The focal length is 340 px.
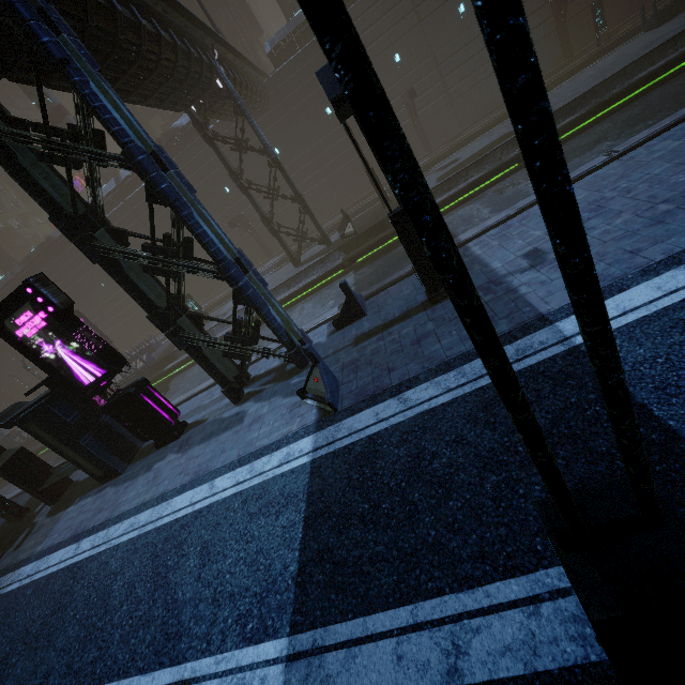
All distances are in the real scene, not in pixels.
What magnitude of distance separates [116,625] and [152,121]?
4901 cm

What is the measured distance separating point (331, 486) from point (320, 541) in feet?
3.00

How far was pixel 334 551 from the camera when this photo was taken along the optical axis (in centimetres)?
491

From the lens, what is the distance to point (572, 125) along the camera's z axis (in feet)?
52.1

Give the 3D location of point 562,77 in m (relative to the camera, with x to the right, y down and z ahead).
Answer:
(14.47, -17.43, 22.53)

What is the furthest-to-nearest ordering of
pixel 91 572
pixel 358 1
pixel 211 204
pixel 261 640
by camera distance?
pixel 211 204 → pixel 358 1 → pixel 91 572 → pixel 261 640

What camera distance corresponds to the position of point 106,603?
6.88 meters

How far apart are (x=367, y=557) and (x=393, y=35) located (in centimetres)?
3511

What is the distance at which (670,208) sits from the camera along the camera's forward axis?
259 inches

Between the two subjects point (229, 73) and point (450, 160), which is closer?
point (229, 73)

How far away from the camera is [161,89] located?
46.6ft

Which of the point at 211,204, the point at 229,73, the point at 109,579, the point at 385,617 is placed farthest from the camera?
the point at 211,204

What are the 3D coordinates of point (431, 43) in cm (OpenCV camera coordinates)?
(709, -2373, 2717)

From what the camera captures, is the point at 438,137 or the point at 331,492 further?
the point at 438,137

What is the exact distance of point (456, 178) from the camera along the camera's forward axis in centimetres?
1858

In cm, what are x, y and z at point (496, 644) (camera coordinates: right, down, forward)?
(144, 283, 321)

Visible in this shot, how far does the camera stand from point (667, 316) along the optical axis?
4848 mm

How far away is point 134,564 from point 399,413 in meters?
6.60

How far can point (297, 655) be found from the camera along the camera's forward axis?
13.5 ft

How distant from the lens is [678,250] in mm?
5660

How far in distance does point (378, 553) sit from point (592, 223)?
812 cm

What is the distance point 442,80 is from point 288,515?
3478cm

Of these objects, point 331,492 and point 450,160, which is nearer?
point 331,492
